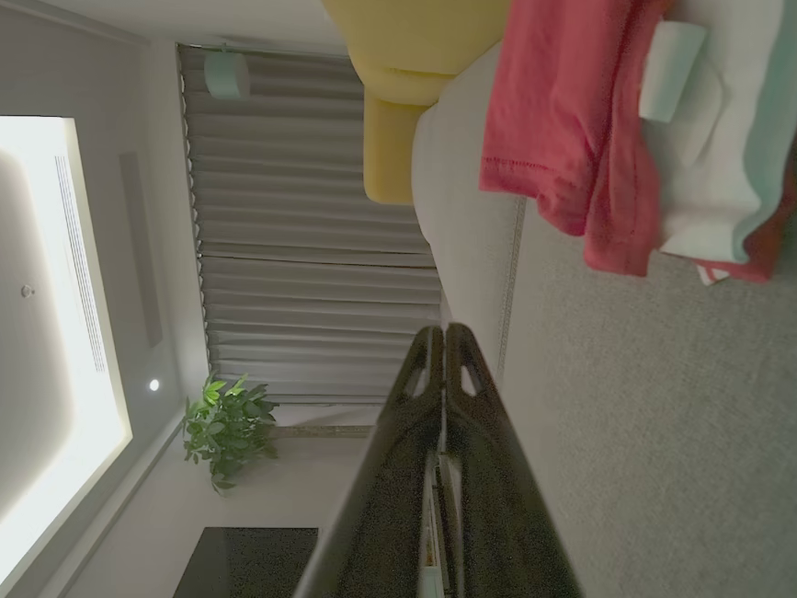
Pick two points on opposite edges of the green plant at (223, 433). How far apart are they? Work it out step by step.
Physical size ≈ 59.7 cm
Opposite edges: (184, 435), (269, 431)
Size in pixels = √((269 - 184)² + (435 - 431)²) = 85 px
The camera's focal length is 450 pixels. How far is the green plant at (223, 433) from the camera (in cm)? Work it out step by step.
Distance = focal length × physical size / size in pixels = 450 × 59.7 / 85 = 316.1 cm
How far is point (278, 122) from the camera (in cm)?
336.5
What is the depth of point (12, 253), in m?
2.323
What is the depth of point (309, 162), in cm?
348.0
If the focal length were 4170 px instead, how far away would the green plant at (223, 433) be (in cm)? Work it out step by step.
Distance = focal length × physical size / size in pixels = 4170 × 59.7 / 85 = 2928.8 cm
